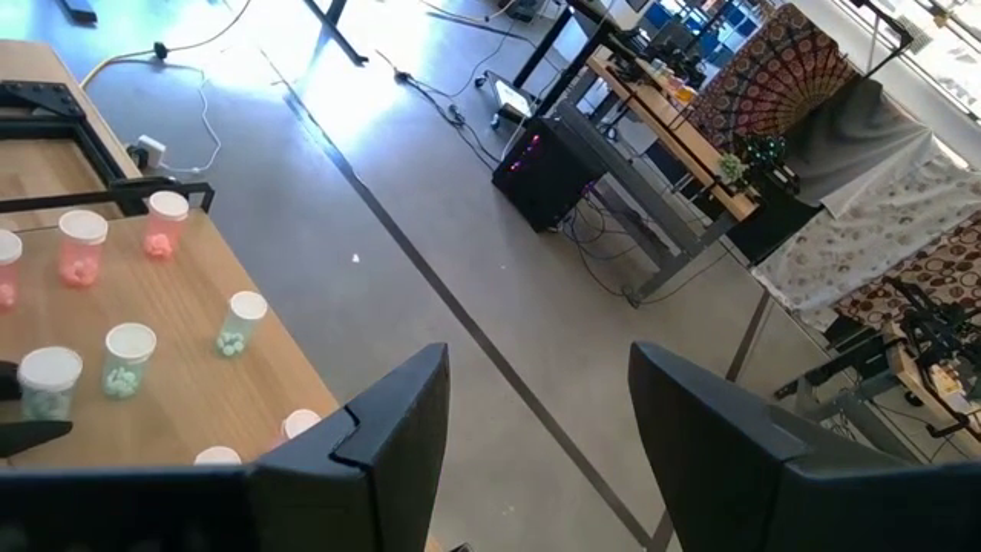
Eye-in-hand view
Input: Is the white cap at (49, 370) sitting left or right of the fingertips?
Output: Left.
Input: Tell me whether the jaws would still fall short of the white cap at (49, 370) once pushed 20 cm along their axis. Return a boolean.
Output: False
